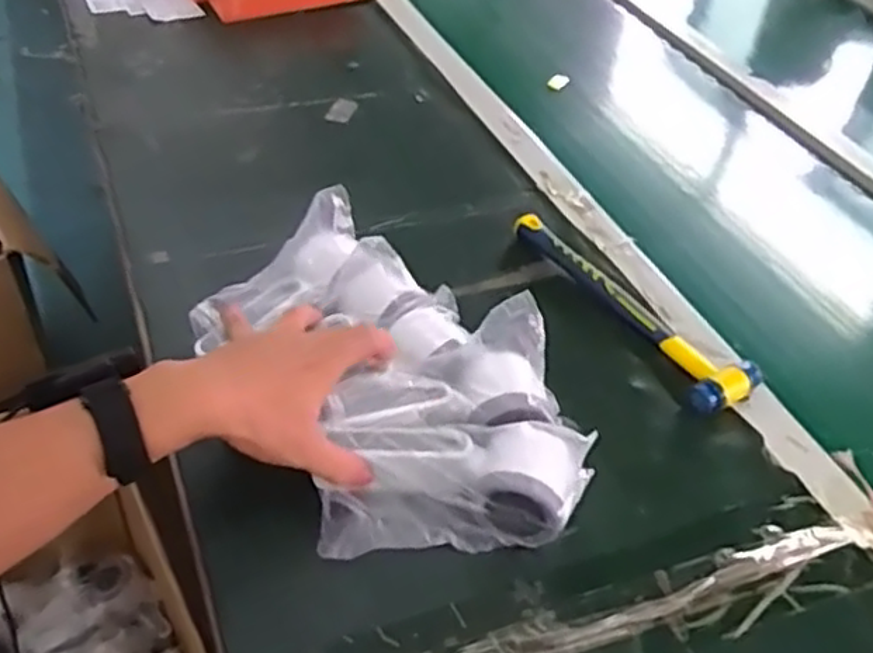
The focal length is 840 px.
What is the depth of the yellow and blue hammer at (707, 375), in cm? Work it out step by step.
Edge pixels: (514, 230), (751, 393)
Actual span parallel to the image plane ≈ 23.8 cm
Span in pixels = √((751 − 514)² + (393 − 230)²) = 288 px
Distance = focal length × actual span / span in pixels = 840 × 23.8 / 288 = 69.4 cm
